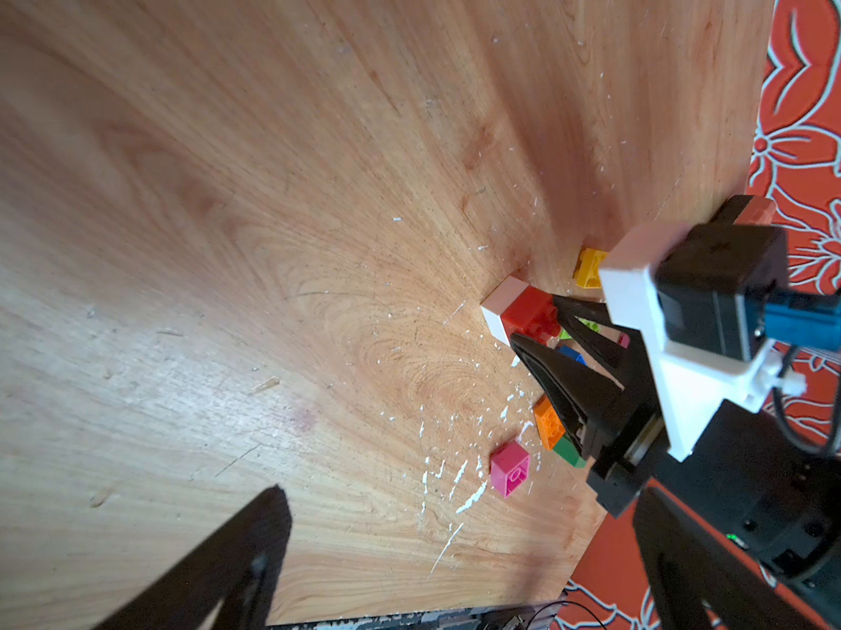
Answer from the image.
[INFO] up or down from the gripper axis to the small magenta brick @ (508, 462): Down
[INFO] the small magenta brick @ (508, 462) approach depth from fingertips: 16.1 cm
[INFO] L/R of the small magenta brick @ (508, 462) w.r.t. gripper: Right
